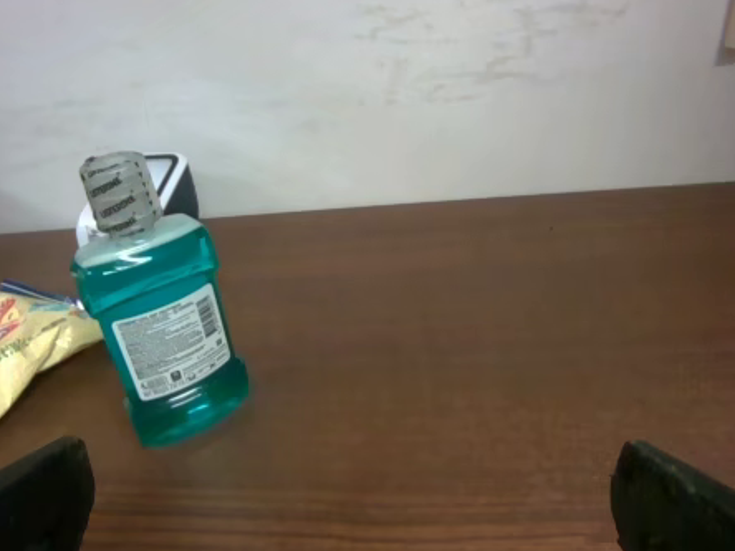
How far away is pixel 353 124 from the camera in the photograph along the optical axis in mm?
584

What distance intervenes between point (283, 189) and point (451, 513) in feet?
1.43

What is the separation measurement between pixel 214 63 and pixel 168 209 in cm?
16.6

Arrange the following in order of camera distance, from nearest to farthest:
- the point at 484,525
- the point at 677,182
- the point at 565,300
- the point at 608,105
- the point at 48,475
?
the point at 48,475
the point at 484,525
the point at 565,300
the point at 608,105
the point at 677,182

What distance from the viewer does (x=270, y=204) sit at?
2.080 feet

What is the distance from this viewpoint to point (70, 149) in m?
0.61

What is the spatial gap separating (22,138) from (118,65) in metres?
0.15

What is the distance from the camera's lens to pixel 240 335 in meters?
0.43

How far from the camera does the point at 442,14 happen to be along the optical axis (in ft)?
1.73

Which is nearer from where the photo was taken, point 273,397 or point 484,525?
point 484,525

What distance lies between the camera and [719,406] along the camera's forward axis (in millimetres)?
325

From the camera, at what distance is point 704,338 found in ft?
1.24

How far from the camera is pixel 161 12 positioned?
0.53 m

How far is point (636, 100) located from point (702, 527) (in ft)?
1.92

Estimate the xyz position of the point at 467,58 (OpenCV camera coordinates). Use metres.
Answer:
(0.101, -0.221, 0.547)

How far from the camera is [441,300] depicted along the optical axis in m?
0.45

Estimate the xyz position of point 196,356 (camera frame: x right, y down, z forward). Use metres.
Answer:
(-0.101, 0.047, 0.312)

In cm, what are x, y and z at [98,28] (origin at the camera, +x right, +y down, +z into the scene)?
(-27.8, -25.5, 53.9)

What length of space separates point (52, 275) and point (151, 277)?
348 mm

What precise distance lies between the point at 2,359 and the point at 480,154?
48.6 centimetres

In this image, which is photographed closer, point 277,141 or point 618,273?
point 618,273

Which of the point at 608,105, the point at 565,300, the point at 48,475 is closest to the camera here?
the point at 48,475

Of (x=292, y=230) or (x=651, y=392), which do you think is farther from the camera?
(x=292, y=230)
